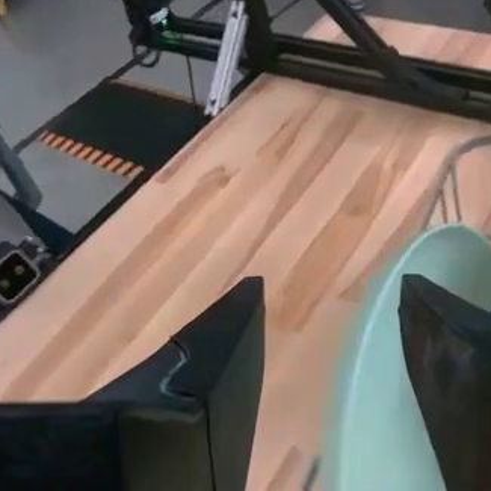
What would it take, sideways and vertically, for the arm to point at the pale teal plate near (386, 355)?
A. left by 2.5cm and up by 7.2cm B. right by 2.5cm and up by 7.2cm C. right by 2.5cm and down by 7.2cm D. left by 2.5cm and down by 7.2cm
C.
How far ahead of the fingertips is the pale teal plate near (386, 355), measured along the gripper's pointing direction?
A. 2.0cm B. 3.9cm C. 7.8cm D. 1.0cm
C.
